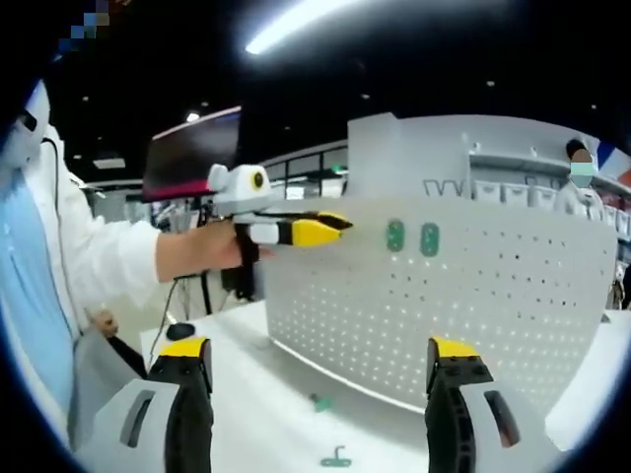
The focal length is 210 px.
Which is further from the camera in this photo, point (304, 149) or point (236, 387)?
point (304, 149)

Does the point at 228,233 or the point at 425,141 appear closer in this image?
the point at 228,233

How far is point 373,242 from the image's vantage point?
0.313 m

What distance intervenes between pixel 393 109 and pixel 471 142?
128.2 cm

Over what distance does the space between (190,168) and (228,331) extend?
2.092 feet

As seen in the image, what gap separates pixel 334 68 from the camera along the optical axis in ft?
5.595

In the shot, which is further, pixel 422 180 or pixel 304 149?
pixel 304 149

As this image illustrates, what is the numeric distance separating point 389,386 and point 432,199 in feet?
1.085

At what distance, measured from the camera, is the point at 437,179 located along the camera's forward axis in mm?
2278

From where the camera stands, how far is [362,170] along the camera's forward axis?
2.834 m

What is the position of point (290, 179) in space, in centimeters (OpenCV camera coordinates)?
(-65.3, -145.6, 455.3)

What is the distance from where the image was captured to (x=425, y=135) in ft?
7.434

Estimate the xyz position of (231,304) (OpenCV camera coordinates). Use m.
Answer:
(-1.122, 0.765, 2.428)

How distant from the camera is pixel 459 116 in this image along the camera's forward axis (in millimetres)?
1911

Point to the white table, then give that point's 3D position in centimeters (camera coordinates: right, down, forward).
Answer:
(255, 404), at (-12.0, 30.4, 29.6)

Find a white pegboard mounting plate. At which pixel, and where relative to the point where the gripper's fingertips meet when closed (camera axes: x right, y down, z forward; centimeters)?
(464,296), offset (18.4, 1.5, 9.8)

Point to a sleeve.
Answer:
(99,256)

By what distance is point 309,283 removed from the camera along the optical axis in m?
0.410

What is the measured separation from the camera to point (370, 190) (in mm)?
2823

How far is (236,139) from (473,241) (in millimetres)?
775
